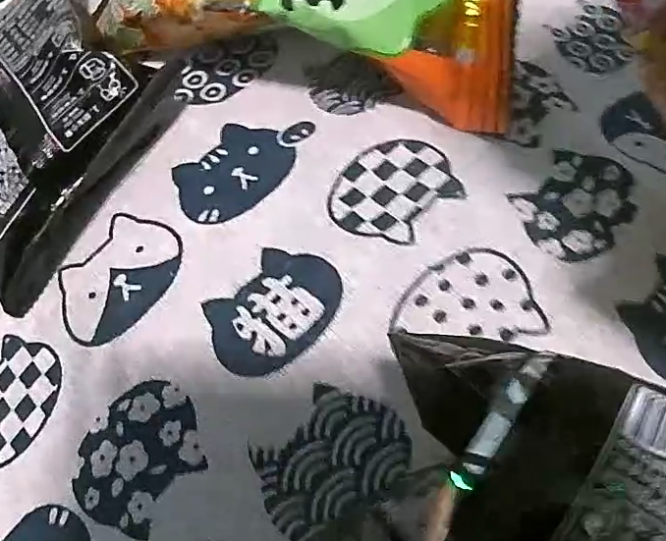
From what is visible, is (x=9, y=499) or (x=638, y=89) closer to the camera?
(x=9, y=499)

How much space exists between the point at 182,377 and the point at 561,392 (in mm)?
103

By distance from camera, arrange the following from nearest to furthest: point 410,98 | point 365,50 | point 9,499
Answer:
point 9,499 → point 365,50 → point 410,98

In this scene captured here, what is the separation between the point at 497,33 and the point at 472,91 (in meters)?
0.020

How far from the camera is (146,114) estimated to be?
0.596 ft

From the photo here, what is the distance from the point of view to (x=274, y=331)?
0.160m

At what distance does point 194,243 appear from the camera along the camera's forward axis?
177 millimetres

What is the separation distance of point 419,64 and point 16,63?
135 millimetres

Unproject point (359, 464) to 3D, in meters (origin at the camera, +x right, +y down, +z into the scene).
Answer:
(0.005, 0.046, 0.139)

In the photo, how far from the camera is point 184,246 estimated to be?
177mm

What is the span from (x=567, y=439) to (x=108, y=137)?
0.153m

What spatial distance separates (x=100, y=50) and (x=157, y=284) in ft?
0.254

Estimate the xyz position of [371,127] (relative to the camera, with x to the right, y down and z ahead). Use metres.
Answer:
(0.011, -0.046, 0.192)

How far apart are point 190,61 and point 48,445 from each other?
14.0 centimetres

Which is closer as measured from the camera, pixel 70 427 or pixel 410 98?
pixel 70 427

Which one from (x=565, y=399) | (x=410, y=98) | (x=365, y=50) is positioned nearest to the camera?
(x=565, y=399)

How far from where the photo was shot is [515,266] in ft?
0.528

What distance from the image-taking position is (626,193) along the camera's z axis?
168 millimetres

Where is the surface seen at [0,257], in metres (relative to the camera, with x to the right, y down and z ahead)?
(-0.104, -0.009, 0.167)

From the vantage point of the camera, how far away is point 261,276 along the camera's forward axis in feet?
0.554

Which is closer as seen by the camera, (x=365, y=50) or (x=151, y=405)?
(x=151, y=405)

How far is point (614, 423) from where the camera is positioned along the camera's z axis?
0.082m

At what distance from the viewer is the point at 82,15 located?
0.591ft
